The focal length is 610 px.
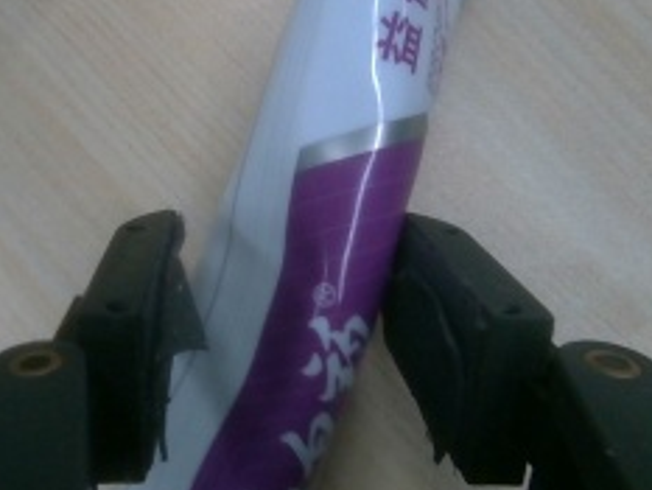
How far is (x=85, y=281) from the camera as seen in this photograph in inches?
4.82

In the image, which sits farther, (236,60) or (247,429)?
(236,60)

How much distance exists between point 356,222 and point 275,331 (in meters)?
0.025

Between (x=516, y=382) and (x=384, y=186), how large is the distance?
0.036 metres

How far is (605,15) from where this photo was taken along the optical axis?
13.2 centimetres

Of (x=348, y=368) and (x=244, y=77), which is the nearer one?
(x=348, y=368)

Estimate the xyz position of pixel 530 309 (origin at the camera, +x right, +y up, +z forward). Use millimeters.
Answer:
(23, -7, 74)

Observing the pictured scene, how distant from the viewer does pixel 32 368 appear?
0.209 feet

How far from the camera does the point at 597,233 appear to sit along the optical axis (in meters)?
0.130

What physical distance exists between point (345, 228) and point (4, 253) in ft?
0.253

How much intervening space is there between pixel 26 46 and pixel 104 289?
80 mm

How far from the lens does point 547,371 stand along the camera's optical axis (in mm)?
73

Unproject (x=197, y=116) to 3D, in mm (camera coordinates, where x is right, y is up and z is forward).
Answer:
(-27, 27, 125)

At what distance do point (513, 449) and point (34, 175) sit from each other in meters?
0.103

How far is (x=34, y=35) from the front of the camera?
12.4cm

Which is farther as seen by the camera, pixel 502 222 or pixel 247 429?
pixel 502 222

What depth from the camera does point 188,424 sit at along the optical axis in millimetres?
80

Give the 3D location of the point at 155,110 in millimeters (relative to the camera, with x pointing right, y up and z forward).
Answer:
(-36, 29, 125)

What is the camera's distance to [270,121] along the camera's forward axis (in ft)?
0.276

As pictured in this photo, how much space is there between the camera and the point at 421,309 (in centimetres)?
8.5
